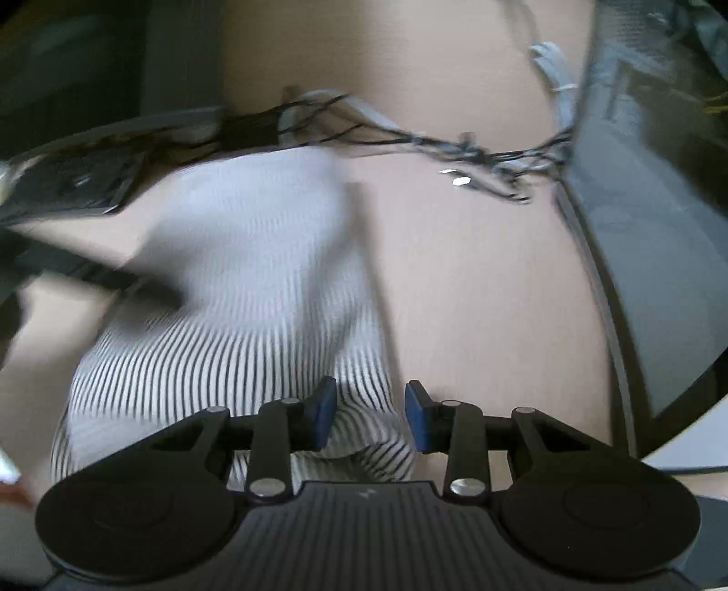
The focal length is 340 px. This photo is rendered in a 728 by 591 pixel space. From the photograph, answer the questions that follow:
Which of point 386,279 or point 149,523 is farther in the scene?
point 386,279

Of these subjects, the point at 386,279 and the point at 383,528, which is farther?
the point at 386,279

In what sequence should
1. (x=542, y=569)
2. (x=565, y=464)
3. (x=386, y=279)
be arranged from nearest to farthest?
(x=542, y=569) → (x=565, y=464) → (x=386, y=279)

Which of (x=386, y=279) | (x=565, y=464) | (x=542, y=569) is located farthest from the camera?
(x=386, y=279)

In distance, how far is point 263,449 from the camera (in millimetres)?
69

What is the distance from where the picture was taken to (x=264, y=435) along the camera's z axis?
0.075 metres

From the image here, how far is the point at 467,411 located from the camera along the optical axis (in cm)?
9.2

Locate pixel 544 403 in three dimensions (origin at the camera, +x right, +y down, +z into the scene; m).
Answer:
(0.109, 0.061, 0.185)

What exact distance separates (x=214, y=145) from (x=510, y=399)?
506 millimetres

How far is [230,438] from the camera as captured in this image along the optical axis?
0.259ft

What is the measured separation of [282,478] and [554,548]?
50 millimetres

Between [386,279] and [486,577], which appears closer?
[486,577]

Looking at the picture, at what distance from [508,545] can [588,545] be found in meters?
0.013

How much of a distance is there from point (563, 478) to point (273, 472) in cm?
5.7

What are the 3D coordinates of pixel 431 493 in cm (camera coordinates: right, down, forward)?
(1.1, 3.4, 5.4)

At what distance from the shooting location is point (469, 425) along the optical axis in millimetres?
83

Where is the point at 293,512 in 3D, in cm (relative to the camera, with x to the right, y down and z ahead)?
(-1.3, 3.4, 4.8)

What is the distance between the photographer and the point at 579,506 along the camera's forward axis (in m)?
0.043

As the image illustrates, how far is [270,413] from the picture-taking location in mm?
87

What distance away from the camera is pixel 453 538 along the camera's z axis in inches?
1.64

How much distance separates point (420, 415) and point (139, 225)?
1.306 ft

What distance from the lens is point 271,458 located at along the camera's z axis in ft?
0.215

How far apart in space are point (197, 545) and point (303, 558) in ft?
0.054
